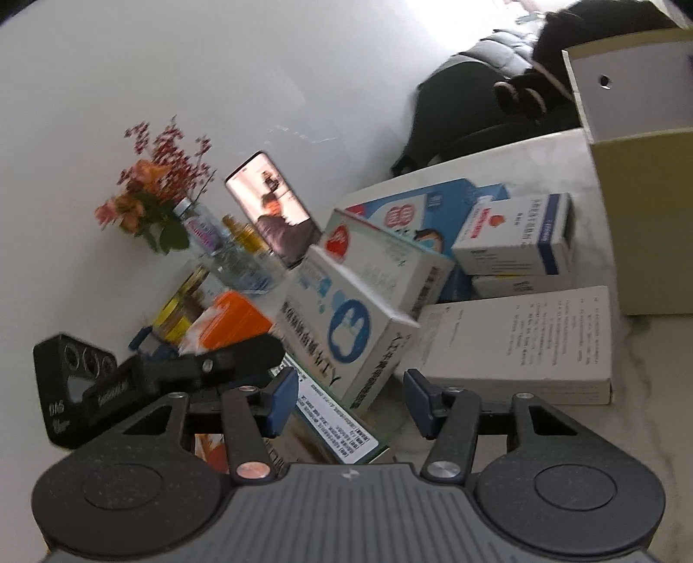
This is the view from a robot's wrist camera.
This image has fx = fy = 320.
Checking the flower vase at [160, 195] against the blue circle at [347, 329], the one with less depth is the blue circle.
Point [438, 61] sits 127.1 cm from the camera.
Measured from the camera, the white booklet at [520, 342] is 16.3 cm away.
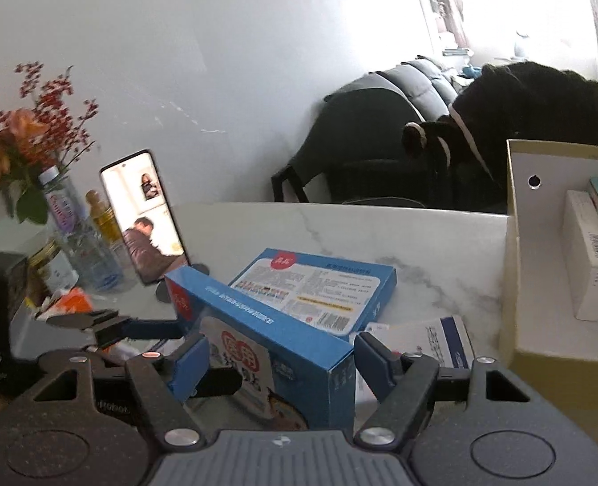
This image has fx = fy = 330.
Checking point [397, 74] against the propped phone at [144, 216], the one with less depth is the propped phone at [144, 216].
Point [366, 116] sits 103.4 cm from the camera.
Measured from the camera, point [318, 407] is 15.1 cm away.
